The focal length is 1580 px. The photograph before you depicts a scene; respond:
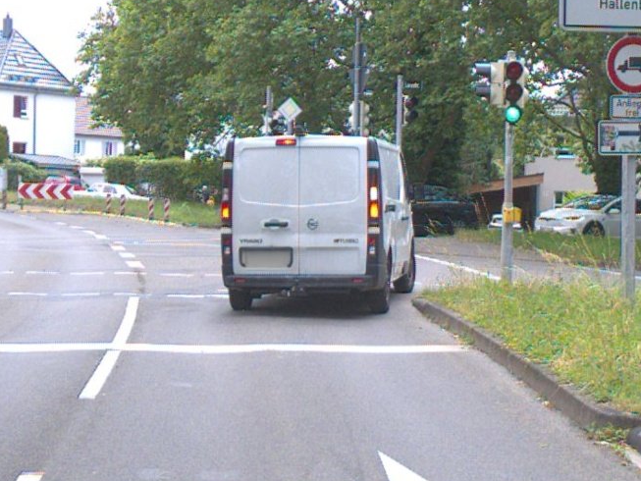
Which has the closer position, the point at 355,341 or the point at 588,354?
the point at 588,354

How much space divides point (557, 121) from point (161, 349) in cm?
5945

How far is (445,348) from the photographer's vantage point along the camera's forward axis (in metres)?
14.5

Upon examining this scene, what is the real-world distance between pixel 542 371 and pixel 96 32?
187 feet

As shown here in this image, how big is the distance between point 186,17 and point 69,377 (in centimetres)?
4667

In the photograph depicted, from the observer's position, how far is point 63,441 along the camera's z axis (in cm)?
931

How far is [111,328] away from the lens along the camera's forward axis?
16208 mm

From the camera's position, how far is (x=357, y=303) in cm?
1722

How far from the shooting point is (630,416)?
967 centimetres

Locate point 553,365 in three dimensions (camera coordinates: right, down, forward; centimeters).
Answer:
(176, 90, 1202)

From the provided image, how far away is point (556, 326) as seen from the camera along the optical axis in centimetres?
1402

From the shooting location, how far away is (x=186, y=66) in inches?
2260

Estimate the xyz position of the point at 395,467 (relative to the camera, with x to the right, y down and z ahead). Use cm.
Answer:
(40, 117, 866)

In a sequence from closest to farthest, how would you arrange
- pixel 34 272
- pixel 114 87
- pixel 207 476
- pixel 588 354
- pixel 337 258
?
pixel 207 476 → pixel 588 354 → pixel 337 258 → pixel 34 272 → pixel 114 87

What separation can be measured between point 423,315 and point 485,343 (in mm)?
3385

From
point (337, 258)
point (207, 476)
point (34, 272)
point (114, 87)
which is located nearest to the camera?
point (207, 476)

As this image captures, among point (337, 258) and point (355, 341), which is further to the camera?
point (337, 258)

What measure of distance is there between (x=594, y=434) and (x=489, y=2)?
26848 millimetres

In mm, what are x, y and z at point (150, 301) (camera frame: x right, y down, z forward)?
(-2074, 714, 19426)

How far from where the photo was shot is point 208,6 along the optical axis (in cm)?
5540

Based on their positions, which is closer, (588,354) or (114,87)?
(588,354)

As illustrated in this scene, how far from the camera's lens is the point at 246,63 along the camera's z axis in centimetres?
5164

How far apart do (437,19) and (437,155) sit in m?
20.6
